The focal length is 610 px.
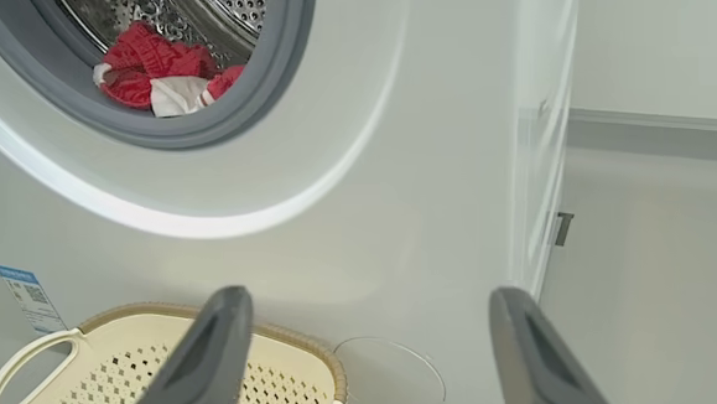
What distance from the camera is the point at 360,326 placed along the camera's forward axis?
54.2 centimetres

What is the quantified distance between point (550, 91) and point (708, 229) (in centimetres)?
47.2

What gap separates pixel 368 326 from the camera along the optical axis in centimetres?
53.9

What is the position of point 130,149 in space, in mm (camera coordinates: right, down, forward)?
(-207, -47, 552)

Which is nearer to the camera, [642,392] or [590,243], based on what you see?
[642,392]

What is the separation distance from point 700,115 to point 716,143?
6.23 inches

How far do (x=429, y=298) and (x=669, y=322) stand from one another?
40.2 cm

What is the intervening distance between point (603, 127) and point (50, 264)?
0.982 meters

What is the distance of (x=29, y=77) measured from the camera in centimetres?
55.3

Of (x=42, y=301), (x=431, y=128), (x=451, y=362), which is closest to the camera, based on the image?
(x=431, y=128)

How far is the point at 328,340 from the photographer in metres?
0.565

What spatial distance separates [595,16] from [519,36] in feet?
2.208

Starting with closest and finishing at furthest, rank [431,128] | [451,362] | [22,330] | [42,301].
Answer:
[431,128] < [451,362] < [42,301] < [22,330]

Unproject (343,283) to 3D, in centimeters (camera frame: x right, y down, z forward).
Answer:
(-1.5, 7.0, 52.0)

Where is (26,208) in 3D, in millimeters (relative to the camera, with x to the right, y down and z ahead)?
(-343, 6, 617)

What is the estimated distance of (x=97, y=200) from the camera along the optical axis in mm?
585

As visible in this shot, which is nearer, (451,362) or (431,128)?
(431,128)

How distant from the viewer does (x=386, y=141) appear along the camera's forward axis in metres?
0.434

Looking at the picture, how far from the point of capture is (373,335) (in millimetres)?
542

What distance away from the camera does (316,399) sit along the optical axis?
1.825 ft

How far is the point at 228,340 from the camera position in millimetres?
93

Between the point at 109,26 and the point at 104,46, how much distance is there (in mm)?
46
